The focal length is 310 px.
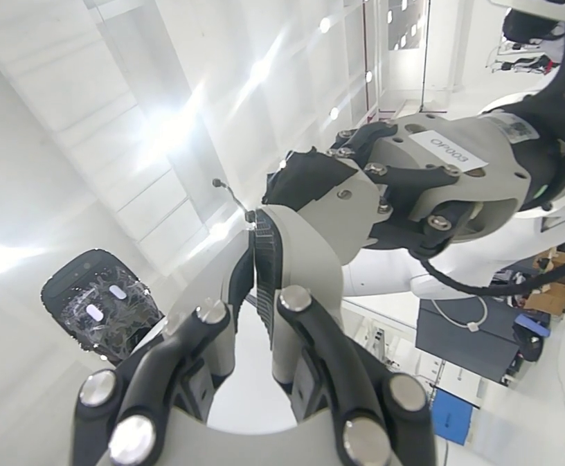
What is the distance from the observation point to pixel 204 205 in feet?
18.925

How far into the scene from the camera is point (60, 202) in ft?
12.486

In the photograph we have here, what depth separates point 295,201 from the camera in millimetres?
138

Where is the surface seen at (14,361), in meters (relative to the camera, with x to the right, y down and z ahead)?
(-3.541, 1.688, 3.782)

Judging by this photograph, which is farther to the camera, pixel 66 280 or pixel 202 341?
pixel 66 280

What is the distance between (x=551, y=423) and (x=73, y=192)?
585.2cm

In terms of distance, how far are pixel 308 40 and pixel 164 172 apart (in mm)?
3963

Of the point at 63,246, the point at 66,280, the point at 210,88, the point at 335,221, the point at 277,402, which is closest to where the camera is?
the point at 335,221

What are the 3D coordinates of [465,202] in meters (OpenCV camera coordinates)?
(0.085, -0.015, 0.155)

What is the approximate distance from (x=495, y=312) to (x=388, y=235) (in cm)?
510.3

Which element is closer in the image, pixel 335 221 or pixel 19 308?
pixel 335 221

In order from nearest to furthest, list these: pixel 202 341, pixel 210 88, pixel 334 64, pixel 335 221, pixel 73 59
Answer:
pixel 202 341 < pixel 335 221 < pixel 73 59 < pixel 210 88 < pixel 334 64

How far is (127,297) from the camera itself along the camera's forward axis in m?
0.561

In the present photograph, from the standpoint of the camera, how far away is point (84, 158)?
3.897 metres

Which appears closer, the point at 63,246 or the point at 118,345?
the point at 118,345

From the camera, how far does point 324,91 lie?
6846 mm

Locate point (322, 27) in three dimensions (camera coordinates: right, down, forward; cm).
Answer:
(76.8, -420.2, 623.4)

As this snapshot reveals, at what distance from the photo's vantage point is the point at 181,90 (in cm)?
472.1

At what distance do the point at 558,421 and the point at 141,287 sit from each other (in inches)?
157.29

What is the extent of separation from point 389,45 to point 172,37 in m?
5.361

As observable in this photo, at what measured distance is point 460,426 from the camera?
633.5cm

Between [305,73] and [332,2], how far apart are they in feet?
5.054

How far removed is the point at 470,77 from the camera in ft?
21.704
